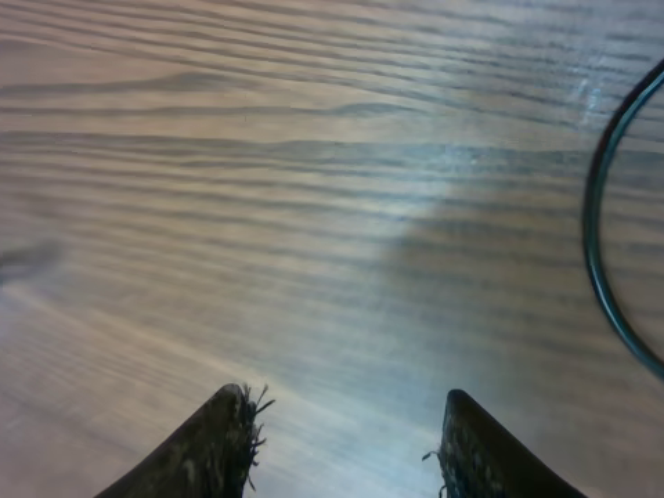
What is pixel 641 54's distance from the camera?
0.126 m

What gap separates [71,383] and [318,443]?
0.479 ft

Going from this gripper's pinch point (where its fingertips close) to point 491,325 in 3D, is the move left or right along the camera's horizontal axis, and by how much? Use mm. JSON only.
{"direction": "right", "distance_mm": 54}

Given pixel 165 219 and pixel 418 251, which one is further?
pixel 165 219

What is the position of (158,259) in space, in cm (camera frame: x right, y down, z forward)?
(-7.9, 0.5, 20.8)

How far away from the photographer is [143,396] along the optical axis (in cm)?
23.4

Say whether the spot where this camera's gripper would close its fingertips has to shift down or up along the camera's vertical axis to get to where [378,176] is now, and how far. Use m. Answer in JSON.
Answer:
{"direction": "up", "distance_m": 0.061}

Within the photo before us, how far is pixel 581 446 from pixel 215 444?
14.9 centimetres

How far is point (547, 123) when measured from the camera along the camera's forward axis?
5.47 inches

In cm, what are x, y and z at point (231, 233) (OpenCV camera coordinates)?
(-4.2, -0.7, 19.0)

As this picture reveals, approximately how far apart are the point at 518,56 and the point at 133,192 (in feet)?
0.541

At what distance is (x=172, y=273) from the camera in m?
0.207

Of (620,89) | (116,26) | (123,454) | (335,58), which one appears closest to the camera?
(620,89)

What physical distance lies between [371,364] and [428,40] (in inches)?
4.82

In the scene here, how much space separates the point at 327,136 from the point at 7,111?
0.163m

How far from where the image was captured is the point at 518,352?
16.0cm

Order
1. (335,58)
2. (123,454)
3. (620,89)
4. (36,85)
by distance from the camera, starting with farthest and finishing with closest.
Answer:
(123,454) > (36,85) > (335,58) > (620,89)

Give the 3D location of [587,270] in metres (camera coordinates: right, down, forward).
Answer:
(0.085, 0.007, 0.145)

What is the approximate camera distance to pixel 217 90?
0.177 metres

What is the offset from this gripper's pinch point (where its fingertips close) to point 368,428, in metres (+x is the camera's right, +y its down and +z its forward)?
(0.011, 0.042, 0.096)

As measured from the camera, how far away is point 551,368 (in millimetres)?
157

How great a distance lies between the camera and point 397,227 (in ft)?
0.540

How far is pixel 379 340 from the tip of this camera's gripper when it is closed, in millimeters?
85

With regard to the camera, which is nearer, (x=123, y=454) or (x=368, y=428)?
(x=368, y=428)

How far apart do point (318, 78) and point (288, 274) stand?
0.253ft

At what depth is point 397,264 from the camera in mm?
168

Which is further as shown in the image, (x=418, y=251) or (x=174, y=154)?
(x=174, y=154)
